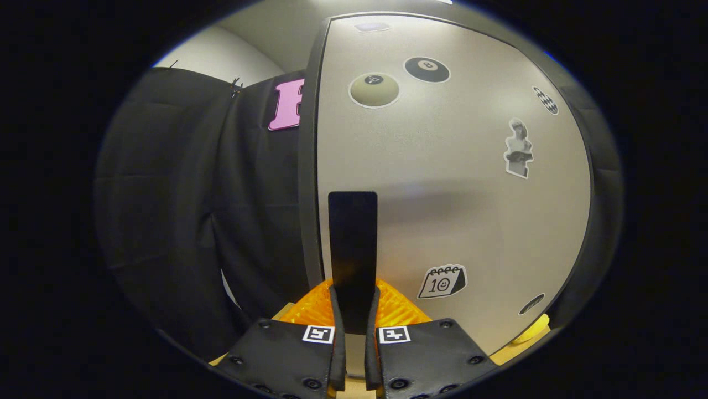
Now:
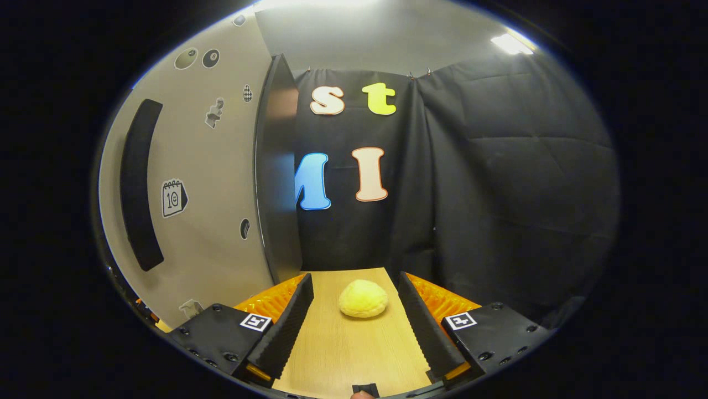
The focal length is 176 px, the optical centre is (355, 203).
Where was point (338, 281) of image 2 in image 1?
hidden
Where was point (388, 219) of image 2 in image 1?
hidden
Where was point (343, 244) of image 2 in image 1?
hidden
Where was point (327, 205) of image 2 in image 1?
hidden
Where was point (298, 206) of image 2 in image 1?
hidden
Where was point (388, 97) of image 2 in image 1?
hidden
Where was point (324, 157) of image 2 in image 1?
hidden
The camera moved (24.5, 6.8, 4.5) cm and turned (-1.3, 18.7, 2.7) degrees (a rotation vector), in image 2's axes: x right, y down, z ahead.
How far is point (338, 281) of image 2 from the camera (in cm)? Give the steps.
Same point in image 1: hidden, so can't triangulate
Depth by eye ≈ 72.9 cm
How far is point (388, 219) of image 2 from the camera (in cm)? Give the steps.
Same point in image 1: hidden, so can't triangulate
Depth by eye ≈ 91.2 cm
